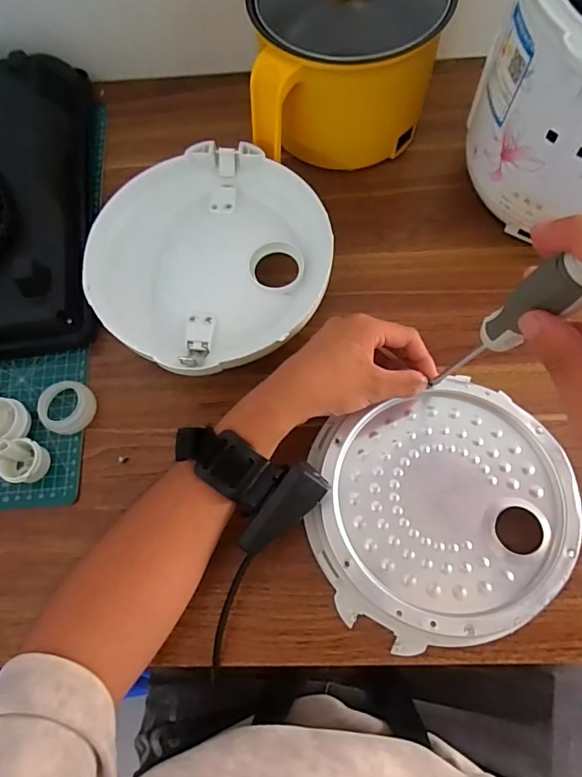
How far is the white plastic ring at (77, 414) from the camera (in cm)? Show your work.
Opposite edges: (36, 408), (97, 408)
Real size ≈ 5.2 cm
Size in the image = 97 - 36 = 61 px
Focal length ≈ 470 px
Depth = focal length × real size / size in the image = 470 × 5.2 / 61 = 40.1 cm
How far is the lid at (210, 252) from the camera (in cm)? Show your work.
Opposite edges: (82, 258), (333, 257)
Real size ≈ 22.2 cm
Size in the image = √((333 - 82)² + (258 - 257)²) = 251 px
Depth = focal length × real size / size in the image = 470 × 22.2 / 251 = 41.6 cm
